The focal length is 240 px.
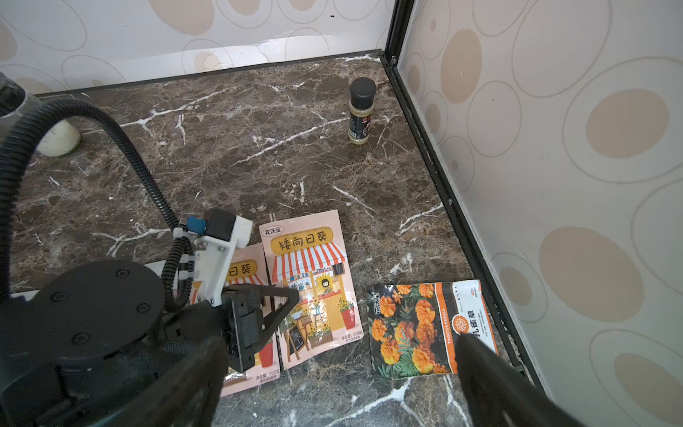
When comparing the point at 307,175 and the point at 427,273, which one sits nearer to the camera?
the point at 427,273

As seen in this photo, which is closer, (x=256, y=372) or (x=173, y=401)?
(x=173, y=401)

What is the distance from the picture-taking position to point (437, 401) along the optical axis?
30.7 cm

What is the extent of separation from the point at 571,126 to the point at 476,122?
0.144m

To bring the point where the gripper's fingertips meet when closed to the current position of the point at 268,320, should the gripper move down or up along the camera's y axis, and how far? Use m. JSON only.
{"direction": "down", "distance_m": 0.069}

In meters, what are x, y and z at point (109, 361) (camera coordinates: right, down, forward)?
(-0.130, 0.078, 0.134)

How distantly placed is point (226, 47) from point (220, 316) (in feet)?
1.760

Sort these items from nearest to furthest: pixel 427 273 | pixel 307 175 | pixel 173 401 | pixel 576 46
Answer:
pixel 173 401
pixel 576 46
pixel 427 273
pixel 307 175

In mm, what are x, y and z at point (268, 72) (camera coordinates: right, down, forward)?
(-155, -282, 516)

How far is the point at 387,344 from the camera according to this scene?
327 millimetres

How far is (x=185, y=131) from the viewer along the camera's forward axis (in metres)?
0.446

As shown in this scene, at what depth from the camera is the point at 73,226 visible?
36.8cm

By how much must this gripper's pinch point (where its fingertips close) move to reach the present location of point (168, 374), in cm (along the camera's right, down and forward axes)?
(-5.3, -0.5, -2.3)

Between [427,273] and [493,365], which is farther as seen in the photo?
[427,273]

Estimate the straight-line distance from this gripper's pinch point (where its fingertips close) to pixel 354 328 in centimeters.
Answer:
25.8

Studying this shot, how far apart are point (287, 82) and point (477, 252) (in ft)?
1.612

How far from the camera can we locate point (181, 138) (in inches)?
17.30

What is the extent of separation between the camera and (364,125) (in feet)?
1.347

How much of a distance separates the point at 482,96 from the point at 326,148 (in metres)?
0.268

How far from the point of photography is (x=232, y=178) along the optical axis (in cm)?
41.4

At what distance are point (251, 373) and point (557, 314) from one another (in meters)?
0.416

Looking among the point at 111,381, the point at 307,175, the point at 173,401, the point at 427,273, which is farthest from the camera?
the point at 307,175

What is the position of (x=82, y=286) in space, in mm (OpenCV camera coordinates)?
(-152, 41, 140)

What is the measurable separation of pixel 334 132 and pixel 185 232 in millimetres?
313

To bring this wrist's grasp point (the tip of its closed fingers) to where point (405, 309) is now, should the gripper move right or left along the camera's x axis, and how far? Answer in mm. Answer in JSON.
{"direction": "right", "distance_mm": 93}

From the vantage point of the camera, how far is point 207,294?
23.7 cm

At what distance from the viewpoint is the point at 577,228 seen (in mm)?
282
